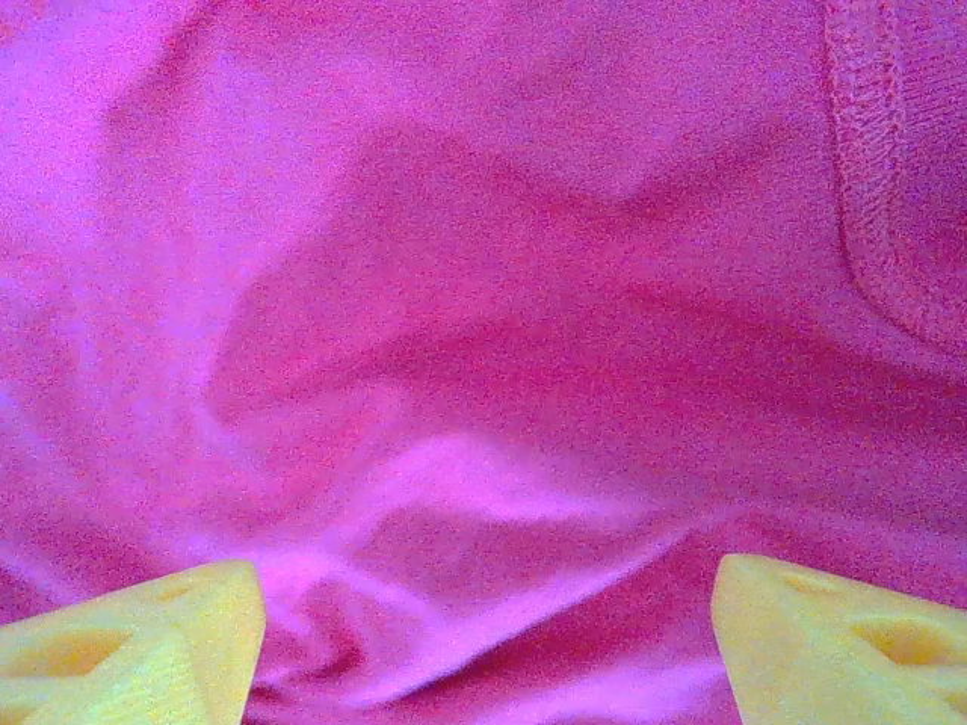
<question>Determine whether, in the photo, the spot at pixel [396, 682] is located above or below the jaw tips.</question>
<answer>below</answer>
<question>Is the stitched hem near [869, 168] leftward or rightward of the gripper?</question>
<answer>right</answer>
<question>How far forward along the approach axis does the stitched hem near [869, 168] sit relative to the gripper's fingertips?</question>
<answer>4.9 centimetres</answer>
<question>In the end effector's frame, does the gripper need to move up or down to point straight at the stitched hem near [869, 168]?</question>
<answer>up</answer>
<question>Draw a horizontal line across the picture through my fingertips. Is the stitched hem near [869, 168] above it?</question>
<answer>yes</answer>
